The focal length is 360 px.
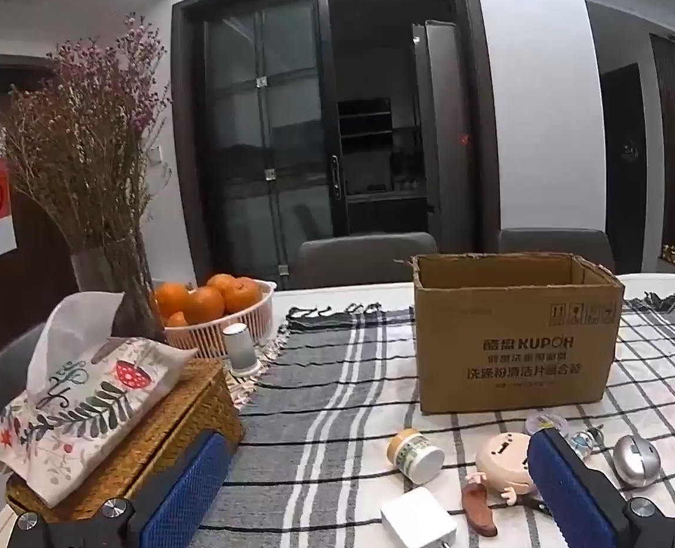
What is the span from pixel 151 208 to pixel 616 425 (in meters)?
2.088

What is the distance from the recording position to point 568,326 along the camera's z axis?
315 millimetres

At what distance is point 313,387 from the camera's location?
1.549 feet

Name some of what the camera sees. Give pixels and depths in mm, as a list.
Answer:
- silver egg-shaped gadget (638, 460): 207 mm
- open cardboard box (518, 334): 329 mm
- small lidded jar (418, 453): 277 mm
- wicker tissue box (146, 429): 268 mm
- small white cylinder (236, 349): 520 mm
- white charger plug (421, 525): 218 mm

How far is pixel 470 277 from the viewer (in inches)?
18.30

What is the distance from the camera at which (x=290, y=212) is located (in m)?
1.822

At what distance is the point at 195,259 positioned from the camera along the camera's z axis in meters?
1.855

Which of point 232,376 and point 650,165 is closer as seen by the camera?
point 232,376

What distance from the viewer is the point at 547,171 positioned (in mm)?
1458

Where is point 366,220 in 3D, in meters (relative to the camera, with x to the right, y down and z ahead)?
(0.282, -0.536, 3.583)

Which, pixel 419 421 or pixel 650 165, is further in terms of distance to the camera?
pixel 650 165

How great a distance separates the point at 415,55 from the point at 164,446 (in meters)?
2.031

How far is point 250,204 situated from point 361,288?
1172mm

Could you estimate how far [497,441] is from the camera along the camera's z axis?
275mm

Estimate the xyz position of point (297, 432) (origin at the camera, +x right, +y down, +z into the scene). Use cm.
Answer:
(-4.8, 17.7, 38.2)

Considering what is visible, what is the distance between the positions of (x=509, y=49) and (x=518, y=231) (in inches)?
43.30

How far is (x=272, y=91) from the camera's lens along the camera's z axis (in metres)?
1.660

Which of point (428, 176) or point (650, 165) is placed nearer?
point (428, 176)
